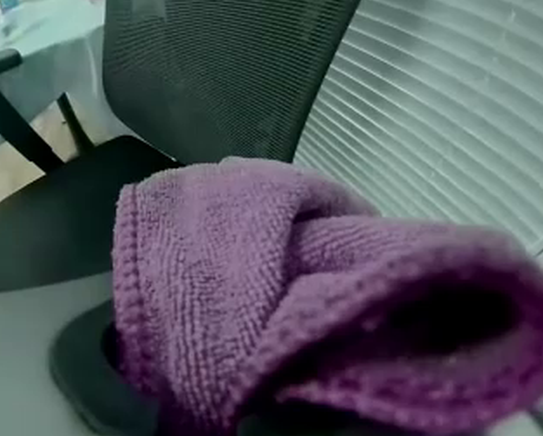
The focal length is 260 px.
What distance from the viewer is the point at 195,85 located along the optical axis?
32.2 cm

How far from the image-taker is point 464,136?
0.260m

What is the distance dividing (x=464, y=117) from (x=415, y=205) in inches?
5.96

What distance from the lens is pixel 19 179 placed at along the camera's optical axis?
3.247ft

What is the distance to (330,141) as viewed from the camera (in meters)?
0.440

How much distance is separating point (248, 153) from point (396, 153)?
0.673 feet

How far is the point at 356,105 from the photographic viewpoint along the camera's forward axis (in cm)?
35.6

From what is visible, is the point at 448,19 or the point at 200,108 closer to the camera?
the point at 448,19

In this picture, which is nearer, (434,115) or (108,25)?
(434,115)

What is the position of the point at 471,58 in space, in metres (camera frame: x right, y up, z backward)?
(0.209, 0.138, -0.203)

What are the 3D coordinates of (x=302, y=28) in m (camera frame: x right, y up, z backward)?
(0.037, 0.178, -0.210)

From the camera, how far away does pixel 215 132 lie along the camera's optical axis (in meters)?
0.349

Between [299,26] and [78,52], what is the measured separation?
1.617ft

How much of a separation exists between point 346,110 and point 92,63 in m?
0.535

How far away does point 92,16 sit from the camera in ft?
1.390

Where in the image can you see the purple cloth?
(321, 299)

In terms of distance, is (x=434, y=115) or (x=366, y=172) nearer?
(x=434, y=115)

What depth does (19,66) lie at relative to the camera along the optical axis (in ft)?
0.975
